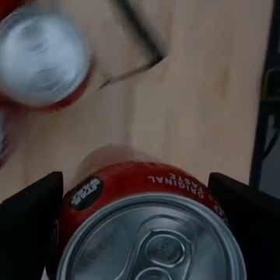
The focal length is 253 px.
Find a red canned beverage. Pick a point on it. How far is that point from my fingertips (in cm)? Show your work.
Where the fingertips would meet: pixel (136, 186), depth ≈ 11.0 cm
Red canned beverage: pixel (147, 233), depth ≈ 7.2 cm
Forward = object depth − fingertip depth = 7.2 − 11.0 = -3.8 cm
Right of the fingertips ≈ 0.0 cm
Down from the fingertips ≈ 0.7 cm
Straight-line distance = √(forward² + right² + down²) = √((-3.8)² + 0.0² + 0.7²) = 3.9 cm
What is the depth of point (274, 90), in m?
0.350
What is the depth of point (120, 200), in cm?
7.1
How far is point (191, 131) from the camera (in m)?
0.358
